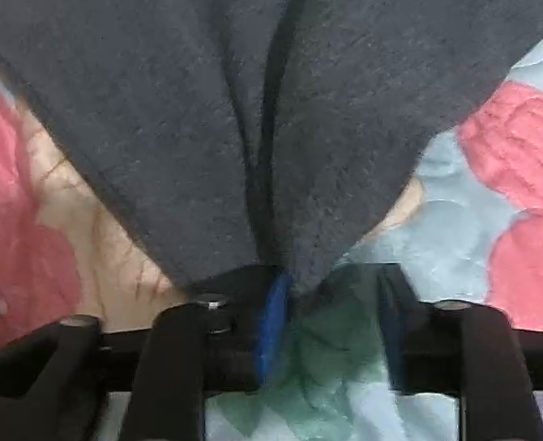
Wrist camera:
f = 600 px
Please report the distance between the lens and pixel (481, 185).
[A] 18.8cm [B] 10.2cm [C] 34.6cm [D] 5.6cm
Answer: [A]
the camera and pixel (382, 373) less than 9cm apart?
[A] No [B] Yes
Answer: [A]
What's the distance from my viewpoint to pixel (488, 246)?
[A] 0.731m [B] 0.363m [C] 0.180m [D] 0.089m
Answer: [C]
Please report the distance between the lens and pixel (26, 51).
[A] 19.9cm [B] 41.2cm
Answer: [A]
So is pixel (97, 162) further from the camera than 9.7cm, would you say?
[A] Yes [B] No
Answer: [A]
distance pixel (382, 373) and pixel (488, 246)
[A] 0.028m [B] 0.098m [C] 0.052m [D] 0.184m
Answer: [C]
